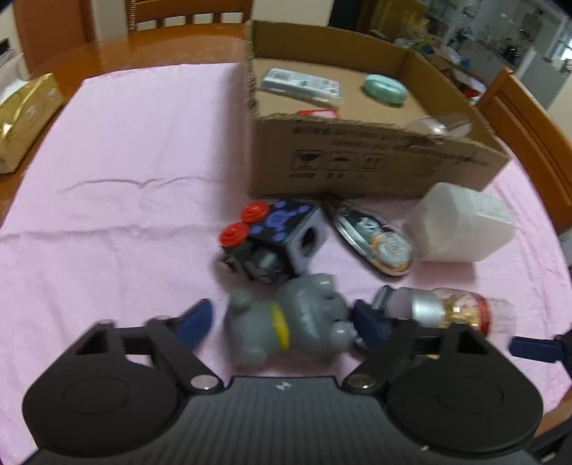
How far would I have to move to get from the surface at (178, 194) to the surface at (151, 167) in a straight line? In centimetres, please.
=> Straight line: 4.3 cm.
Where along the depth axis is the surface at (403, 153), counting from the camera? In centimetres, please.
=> Maybe 17.4 cm.
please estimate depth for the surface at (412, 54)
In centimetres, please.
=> Close to 30.2 cm.
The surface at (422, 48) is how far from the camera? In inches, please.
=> That's 91.8 in.
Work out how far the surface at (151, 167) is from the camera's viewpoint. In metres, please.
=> Approximately 0.205 m.
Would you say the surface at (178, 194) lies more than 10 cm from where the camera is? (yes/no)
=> Yes
